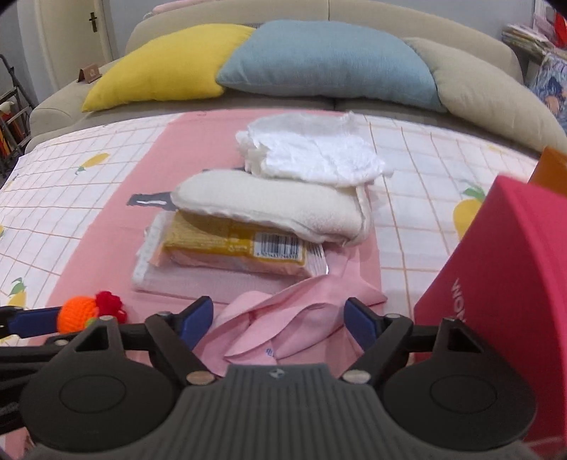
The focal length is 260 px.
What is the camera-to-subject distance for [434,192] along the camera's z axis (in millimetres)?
254

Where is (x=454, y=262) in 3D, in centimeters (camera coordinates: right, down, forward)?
(9.4, 1.3, 12.1)

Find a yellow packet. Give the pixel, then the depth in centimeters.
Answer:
[230, 244], 17.4 centimeters

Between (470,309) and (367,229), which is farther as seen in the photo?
(367,229)

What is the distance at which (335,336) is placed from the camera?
0.161m

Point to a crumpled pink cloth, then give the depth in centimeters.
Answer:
(284,318), 15.0 centimeters

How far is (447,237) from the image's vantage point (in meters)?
0.213

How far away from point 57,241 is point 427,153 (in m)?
0.476

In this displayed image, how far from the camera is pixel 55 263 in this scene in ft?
0.675

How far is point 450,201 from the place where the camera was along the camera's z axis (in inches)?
9.64

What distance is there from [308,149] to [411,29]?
3.485 feet

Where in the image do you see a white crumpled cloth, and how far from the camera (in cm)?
(312, 152), 21.1 cm

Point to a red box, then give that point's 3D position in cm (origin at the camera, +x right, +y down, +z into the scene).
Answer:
(503, 269), at (8.7, 1.2, 7.5)

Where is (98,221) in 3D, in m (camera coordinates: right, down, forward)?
(-0.199, -0.019, 0.242)

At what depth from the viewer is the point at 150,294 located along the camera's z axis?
0.186m

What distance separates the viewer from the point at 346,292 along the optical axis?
0.547 ft

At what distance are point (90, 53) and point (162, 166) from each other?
2.776m

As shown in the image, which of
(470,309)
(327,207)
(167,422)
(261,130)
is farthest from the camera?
(261,130)

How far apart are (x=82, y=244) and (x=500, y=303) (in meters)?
0.327

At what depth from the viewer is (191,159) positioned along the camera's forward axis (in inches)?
12.06

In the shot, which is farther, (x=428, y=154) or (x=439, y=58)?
(x=439, y=58)
